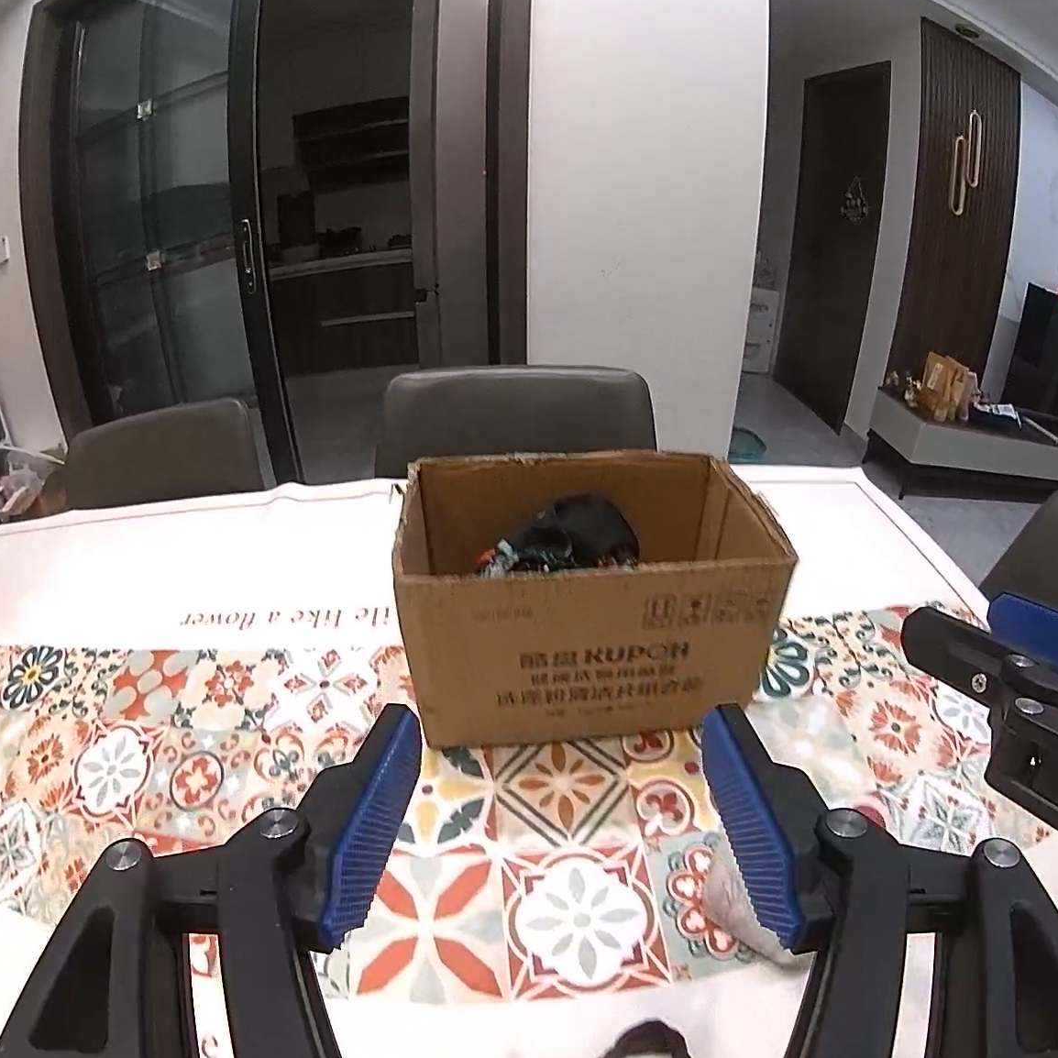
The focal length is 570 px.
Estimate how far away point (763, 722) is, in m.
0.401
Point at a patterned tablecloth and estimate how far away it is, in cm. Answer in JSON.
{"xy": [110, 773], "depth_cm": 32.4}
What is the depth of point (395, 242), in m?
2.953
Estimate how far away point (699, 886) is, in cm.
29.9
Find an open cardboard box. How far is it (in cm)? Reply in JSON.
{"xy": [587, 654], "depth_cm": 33.0}
